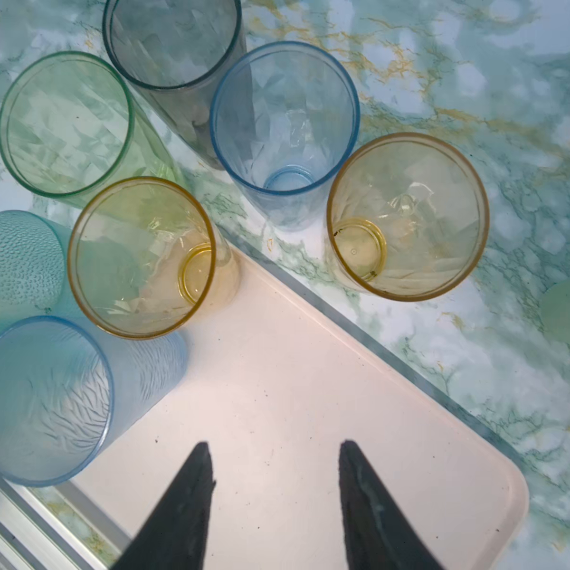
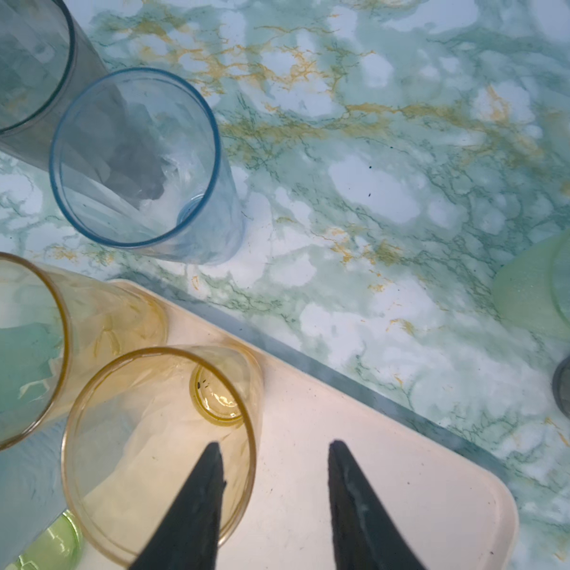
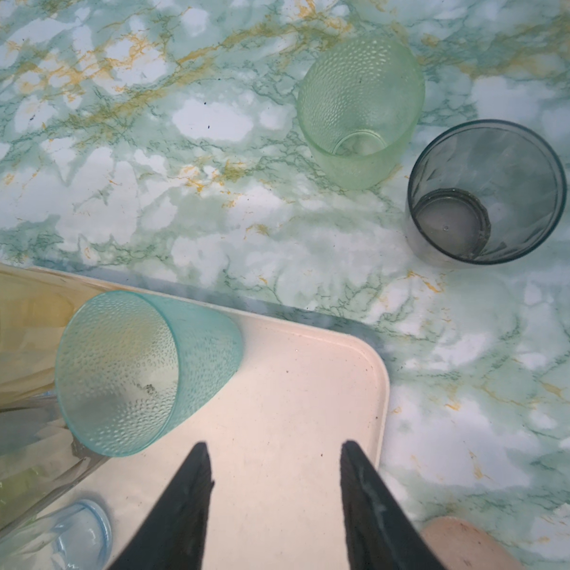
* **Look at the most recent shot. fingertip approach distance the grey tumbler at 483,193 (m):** 0.167
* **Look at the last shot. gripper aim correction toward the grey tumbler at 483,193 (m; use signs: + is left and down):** [-0.152, -0.037]
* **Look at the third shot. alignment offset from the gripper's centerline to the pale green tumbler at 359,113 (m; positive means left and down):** [-0.072, -0.083]
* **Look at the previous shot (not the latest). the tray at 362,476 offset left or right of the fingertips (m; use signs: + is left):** -0.024
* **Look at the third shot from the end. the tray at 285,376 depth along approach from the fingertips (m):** 0.168
